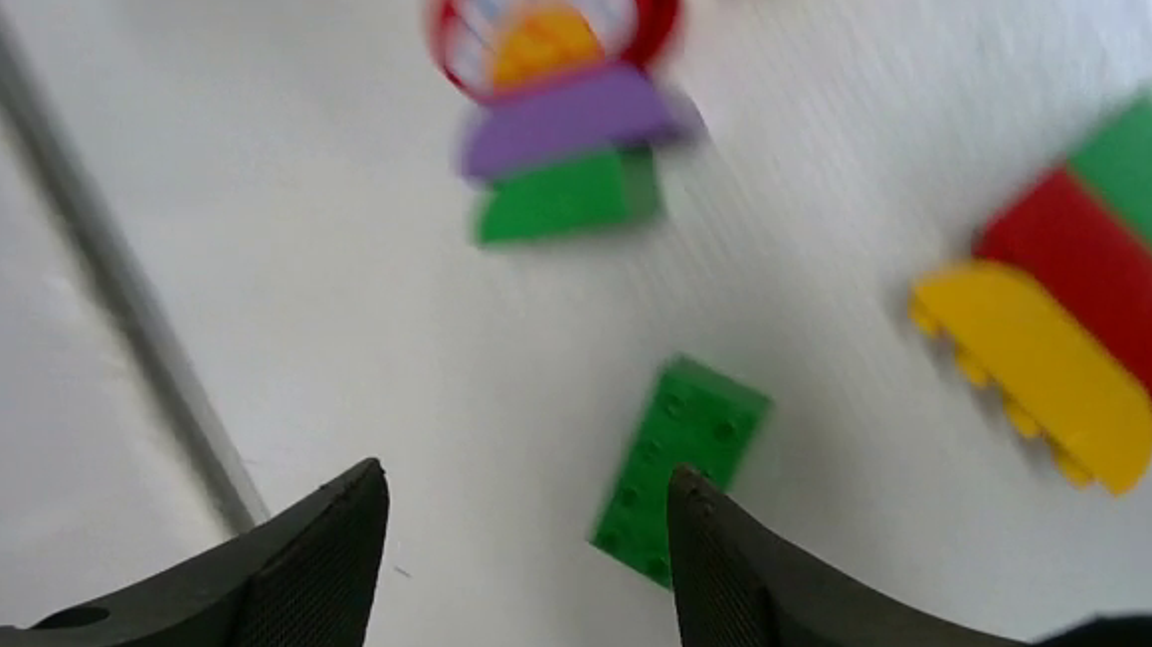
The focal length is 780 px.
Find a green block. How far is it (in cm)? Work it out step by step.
Pixel: (701, 423)
Opposite edges: (622, 559), (724, 377)
Apparent span = √((724 − 622)² + (559 − 377)²) = 209 px
Actual span ≈ 6.2 cm
Depth = focal length × actual span / apparent span = 780 × 6.2 / 209 = 23.1 cm
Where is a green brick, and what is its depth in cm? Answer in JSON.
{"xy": [1139, 162], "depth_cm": 15.0}
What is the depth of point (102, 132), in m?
0.319
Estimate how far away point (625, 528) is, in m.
0.231
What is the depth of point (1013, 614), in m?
0.209
